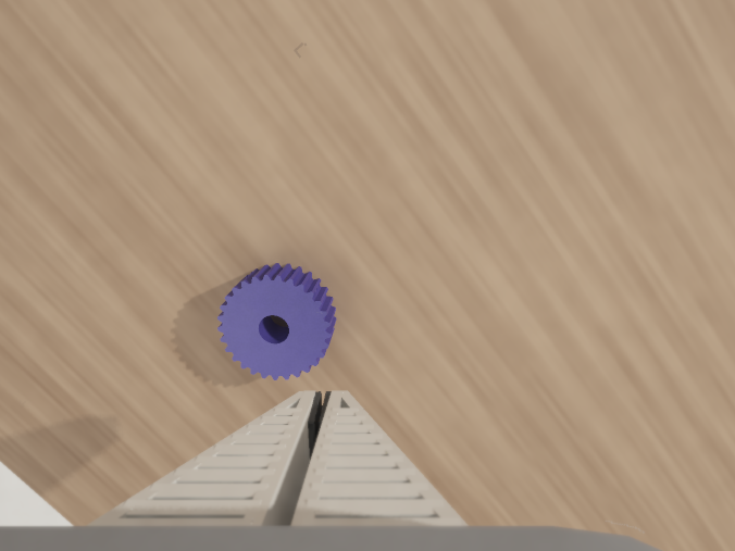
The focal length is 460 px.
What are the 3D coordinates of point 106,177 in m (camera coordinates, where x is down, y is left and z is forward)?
(-0.035, 0.095, 0.169)

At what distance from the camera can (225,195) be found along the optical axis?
168 millimetres

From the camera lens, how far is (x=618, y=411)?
0.18 m

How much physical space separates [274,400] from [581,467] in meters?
0.13

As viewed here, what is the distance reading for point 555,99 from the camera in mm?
151

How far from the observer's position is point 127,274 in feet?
0.59

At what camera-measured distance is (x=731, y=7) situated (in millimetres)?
139

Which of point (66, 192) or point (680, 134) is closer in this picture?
point (680, 134)

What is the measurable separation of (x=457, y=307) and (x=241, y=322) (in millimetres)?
79

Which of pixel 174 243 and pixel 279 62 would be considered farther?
pixel 174 243

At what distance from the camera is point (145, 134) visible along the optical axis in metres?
0.16

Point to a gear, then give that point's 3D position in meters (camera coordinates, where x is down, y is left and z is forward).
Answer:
(270, 337), at (0.023, 0.036, 0.171)

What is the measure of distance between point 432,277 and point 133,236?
0.371ft

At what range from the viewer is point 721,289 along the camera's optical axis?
165 mm

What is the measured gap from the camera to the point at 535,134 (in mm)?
154

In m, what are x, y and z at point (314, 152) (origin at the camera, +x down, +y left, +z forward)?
(-0.043, 0.018, 0.161)

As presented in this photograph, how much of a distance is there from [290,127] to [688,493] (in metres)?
0.22
